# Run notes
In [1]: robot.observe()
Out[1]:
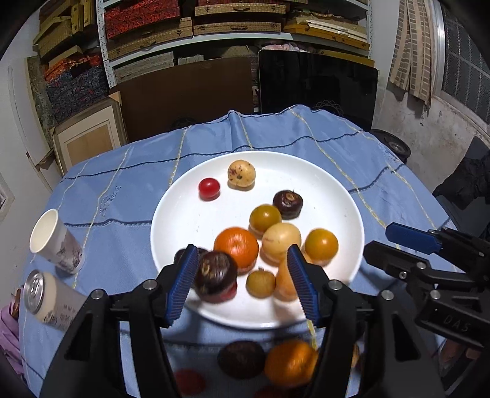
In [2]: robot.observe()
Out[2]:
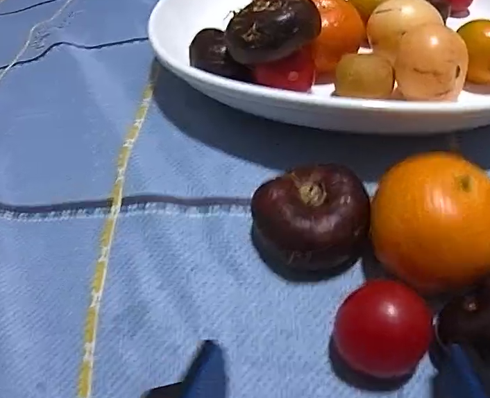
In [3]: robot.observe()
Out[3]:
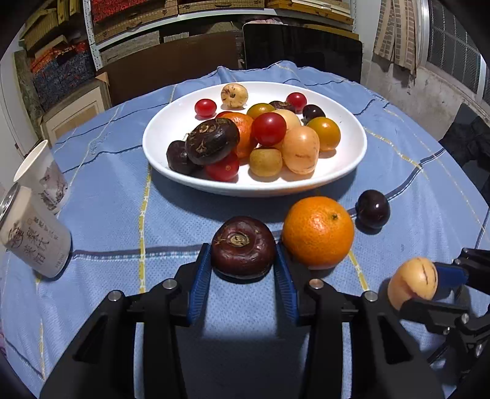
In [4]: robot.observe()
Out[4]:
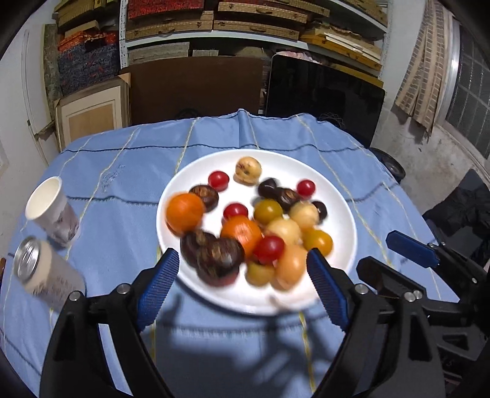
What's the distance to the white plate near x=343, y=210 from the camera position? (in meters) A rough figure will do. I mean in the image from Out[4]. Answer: 0.24 meters.
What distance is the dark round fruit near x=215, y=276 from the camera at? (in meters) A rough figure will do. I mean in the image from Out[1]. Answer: 0.14 meters.
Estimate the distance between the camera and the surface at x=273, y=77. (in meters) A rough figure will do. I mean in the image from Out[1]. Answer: 0.92 meters.
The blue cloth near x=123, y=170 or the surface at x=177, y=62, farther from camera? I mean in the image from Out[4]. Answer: The surface at x=177, y=62.
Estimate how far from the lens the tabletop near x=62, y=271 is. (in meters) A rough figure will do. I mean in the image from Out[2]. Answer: 0.17 meters.
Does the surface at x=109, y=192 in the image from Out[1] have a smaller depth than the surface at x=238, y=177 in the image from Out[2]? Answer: Nope.
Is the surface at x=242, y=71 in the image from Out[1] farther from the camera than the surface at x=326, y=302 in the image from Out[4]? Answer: Yep.
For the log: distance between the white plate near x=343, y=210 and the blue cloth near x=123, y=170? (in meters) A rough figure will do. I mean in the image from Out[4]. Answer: 0.38 meters.
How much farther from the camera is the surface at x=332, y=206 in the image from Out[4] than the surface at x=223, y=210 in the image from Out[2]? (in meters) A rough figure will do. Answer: 0.09 meters.
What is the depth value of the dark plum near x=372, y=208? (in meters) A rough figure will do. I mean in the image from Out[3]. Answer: 0.12 meters.
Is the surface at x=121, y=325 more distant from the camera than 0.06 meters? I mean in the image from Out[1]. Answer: Yep.
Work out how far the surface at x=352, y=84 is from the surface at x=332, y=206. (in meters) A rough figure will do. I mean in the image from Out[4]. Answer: 1.24 meters.
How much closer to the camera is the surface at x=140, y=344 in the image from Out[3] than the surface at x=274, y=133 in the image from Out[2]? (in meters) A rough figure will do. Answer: 0.12 meters.
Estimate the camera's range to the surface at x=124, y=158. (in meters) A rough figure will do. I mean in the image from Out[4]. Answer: 0.33 meters.
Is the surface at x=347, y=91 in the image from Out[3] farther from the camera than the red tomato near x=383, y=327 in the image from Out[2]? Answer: Yep.
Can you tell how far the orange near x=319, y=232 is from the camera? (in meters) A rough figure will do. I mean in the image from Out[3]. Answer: 0.09 meters.
